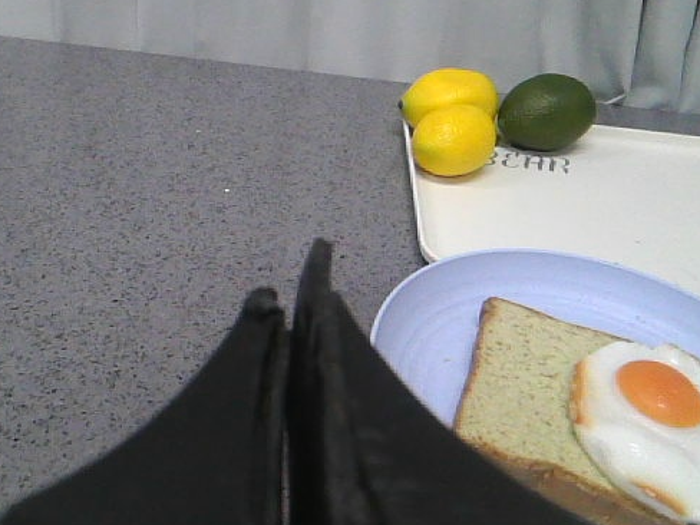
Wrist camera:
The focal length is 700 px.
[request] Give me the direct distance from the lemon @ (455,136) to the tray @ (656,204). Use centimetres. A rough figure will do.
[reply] 17 cm.
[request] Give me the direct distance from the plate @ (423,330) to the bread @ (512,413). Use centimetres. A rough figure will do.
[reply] 8 cm.
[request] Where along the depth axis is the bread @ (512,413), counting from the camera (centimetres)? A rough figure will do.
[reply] 32 cm.
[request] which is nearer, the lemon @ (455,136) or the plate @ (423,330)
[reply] The plate.
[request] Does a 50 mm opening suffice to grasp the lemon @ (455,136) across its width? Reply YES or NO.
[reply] NO.
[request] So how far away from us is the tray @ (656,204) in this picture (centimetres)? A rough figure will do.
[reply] 56 cm.
